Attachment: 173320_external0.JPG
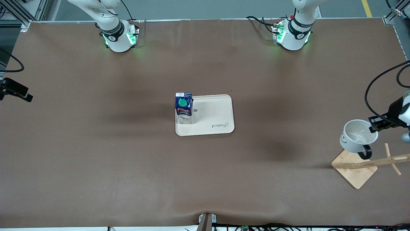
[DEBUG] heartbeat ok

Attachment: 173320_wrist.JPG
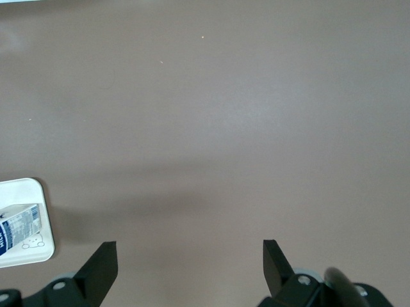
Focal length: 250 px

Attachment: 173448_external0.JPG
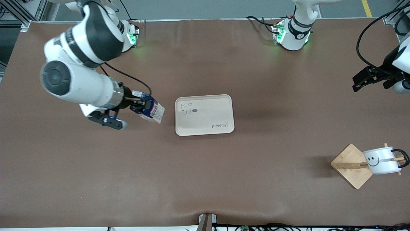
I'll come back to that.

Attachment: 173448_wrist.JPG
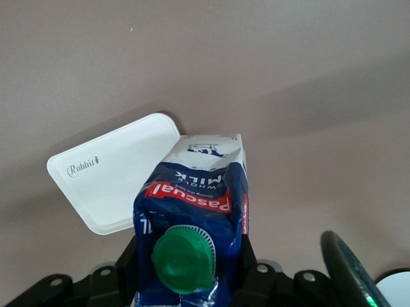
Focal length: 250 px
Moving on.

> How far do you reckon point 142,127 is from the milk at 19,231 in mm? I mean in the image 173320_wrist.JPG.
Approx. 363 millimeters
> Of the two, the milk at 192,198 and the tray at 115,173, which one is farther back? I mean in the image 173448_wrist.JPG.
The tray
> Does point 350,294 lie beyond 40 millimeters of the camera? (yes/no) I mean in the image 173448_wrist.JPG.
Yes
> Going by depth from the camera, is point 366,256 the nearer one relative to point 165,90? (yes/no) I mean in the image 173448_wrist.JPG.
No
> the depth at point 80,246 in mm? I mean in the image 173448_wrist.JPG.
Approx. 628 millimeters
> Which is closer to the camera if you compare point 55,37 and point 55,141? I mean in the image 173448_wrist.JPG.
Point 55,37
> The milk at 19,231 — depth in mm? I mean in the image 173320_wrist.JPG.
Approx. 557 millimeters
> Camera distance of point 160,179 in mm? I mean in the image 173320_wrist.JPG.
Approx. 619 millimeters
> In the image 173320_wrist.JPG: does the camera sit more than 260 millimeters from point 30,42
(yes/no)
Yes
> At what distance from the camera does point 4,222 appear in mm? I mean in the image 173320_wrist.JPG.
Approx. 522 millimeters
